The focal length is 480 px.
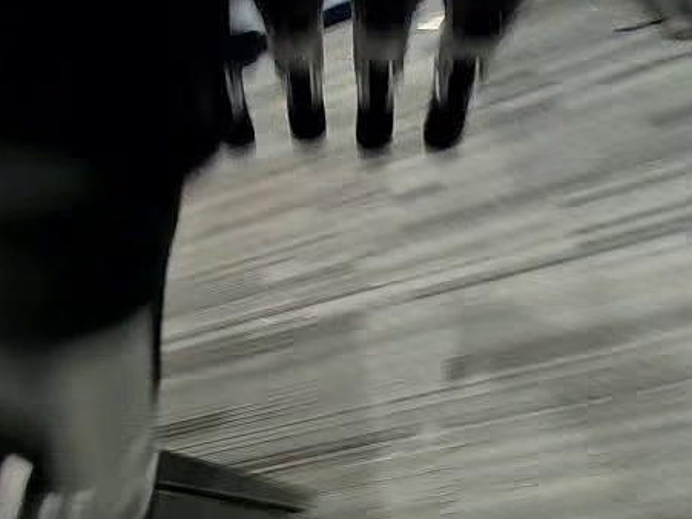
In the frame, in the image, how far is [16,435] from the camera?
0.142 meters

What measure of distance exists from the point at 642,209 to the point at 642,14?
0.427 m

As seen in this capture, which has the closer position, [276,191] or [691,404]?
[691,404]

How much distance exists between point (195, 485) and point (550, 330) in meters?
0.508

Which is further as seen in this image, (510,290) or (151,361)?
(510,290)

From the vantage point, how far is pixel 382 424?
0.636 metres

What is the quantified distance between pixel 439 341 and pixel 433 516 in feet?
0.699

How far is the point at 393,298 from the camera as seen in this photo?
0.728 m

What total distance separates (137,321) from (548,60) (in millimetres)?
941

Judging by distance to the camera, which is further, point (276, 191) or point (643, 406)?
point (276, 191)

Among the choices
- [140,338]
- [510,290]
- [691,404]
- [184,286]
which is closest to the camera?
[140,338]

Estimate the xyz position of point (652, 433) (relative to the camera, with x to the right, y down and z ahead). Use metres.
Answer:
(0.339, 0.193, 0.543)

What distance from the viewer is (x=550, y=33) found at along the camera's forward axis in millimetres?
911

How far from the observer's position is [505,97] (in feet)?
2.833

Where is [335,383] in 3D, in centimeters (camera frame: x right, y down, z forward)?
(-1.6, 17.5, 68.7)

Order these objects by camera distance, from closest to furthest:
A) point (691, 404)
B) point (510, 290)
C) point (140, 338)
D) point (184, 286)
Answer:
point (140, 338) → point (691, 404) → point (510, 290) → point (184, 286)

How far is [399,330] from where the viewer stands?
2.291 ft

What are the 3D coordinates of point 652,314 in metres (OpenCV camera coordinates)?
(0.379, 0.068, 0.607)

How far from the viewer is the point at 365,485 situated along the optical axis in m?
0.603

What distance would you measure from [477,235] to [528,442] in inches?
11.85

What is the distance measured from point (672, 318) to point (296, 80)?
62.2 centimetres

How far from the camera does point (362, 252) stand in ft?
2.589

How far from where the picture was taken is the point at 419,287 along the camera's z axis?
725 millimetres
